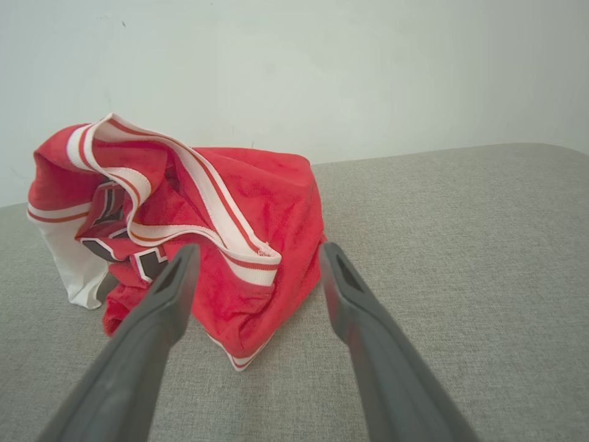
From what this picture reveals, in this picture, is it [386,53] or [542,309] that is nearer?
[542,309]

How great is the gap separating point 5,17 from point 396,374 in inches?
33.23

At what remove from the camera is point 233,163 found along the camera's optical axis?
234 mm

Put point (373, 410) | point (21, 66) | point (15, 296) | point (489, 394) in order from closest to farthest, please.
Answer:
1. point (373, 410)
2. point (489, 394)
3. point (15, 296)
4. point (21, 66)

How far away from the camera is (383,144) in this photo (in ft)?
1.98

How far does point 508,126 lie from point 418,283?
516 mm

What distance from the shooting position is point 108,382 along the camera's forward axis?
0.180 feet

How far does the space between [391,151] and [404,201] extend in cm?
32.5

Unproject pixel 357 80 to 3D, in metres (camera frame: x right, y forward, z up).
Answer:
(0.110, 0.556, 0.247)

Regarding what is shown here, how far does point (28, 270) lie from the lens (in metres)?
0.28

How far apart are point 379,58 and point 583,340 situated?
19.89 inches

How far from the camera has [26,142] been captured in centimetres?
63.5

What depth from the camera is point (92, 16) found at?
52.3 cm

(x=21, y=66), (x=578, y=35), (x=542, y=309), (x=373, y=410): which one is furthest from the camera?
(x=21, y=66)

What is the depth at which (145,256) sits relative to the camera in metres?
0.19

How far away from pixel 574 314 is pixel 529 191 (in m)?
0.16

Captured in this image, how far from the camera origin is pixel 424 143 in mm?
597

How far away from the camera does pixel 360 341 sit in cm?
7.4

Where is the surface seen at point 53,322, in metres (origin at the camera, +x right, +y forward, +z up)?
(-0.197, 0.220, -0.082)

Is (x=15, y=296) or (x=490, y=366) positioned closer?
(x=490, y=366)

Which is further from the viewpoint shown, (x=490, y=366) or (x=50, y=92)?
(x=50, y=92)

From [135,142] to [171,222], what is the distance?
0.06m

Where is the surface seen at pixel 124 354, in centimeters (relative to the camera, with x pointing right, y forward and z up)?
(-3.8, 6.2, -3.0)
